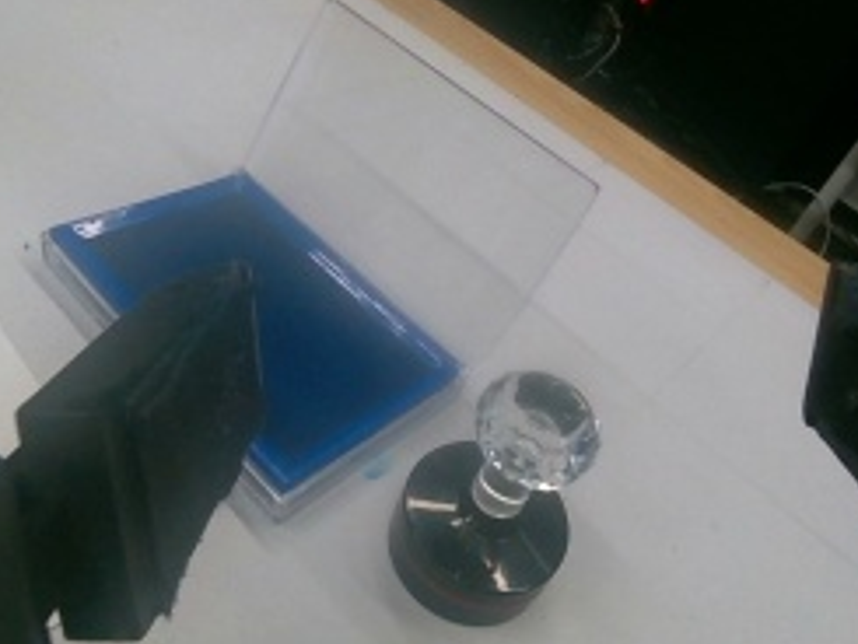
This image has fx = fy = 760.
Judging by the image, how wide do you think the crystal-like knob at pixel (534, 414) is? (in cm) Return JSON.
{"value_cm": 3.1}
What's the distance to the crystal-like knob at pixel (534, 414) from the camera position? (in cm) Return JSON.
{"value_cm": 20.1}
